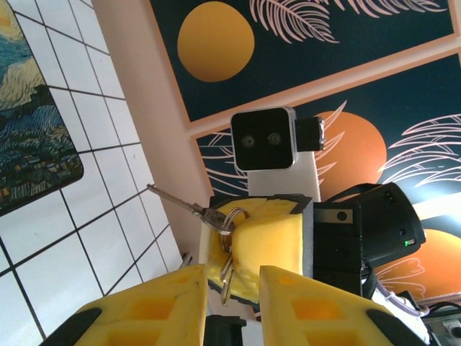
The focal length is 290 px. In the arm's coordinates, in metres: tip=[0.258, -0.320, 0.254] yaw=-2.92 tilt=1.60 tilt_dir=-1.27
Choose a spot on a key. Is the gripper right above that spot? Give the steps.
Key: at (210, 216)
Where the gripper would land: left of the image
Gap right in the image ≈ -0.006 m (as if seen from straight overhead; perspective puts the point's pixel right of the landing spot)
Gap up in the image ≈ 0.036 m
Image right, in the arm's axes = (cos(yaw), sin(yaw)) = (cos(-2.92), sin(-2.92)) = (-0.976, -0.220)
Image up, in the arm's axes = (-sin(yaw), cos(yaw)) = (0.220, -0.976)
Move = gap right × image right + gap up × image up = -0.006 × (-0.976, -0.220) + 0.036 × (0.220, -0.976) = (0.014, -0.034) m
New position = tip + move = (0.258, -0.320) + (0.014, -0.034) = (0.272, -0.354) m
Distance to move = √(0.014² + (-0.034)²) = 0.037 m
Lined up (within 0.02 m)? 0.037 ≥ 0.02, so no
